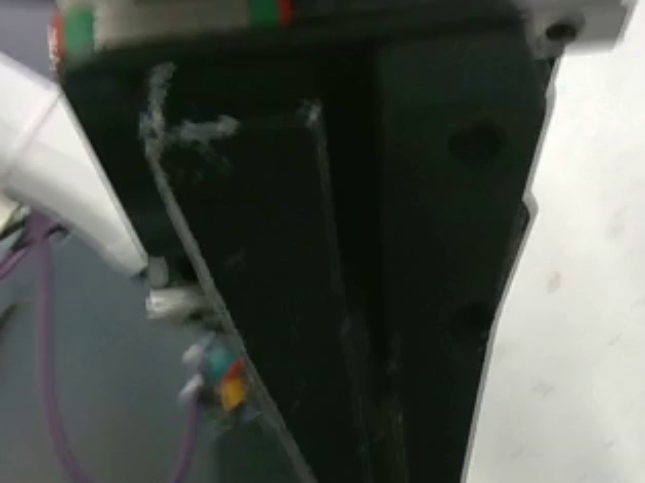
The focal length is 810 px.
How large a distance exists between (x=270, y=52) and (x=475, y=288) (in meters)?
0.043

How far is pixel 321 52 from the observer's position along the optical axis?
0.090m

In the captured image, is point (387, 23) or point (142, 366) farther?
point (142, 366)

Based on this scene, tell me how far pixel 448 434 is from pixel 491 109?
52mm

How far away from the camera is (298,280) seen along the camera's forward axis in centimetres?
10.6

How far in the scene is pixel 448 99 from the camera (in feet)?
0.303

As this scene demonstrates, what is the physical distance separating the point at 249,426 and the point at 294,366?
1.414ft

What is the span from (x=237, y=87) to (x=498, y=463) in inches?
14.77

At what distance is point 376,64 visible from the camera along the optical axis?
9.0 cm

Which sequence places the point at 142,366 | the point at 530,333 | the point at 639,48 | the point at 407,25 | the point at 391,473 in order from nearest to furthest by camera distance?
1. the point at 407,25
2. the point at 391,473
3. the point at 530,333
4. the point at 639,48
5. the point at 142,366

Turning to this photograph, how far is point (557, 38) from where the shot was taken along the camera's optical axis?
0.339 ft

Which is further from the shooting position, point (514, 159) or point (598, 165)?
point (598, 165)

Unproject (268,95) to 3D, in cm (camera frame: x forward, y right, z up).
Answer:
(9.1, -0.6, 1.6)

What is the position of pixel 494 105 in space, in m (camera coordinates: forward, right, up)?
(0.093, 0.020, 0.016)

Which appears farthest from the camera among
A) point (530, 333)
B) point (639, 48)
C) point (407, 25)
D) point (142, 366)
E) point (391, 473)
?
point (142, 366)

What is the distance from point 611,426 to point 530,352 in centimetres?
6.7

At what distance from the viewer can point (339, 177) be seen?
0.340ft

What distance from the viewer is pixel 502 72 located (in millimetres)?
91

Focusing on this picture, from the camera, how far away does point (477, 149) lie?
97 millimetres

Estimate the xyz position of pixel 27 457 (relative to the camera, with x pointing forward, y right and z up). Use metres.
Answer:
(0.652, -0.229, -0.169)

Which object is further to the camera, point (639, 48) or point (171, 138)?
point (639, 48)

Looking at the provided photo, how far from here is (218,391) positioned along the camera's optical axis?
0.558m

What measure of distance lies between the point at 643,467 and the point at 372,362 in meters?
0.312
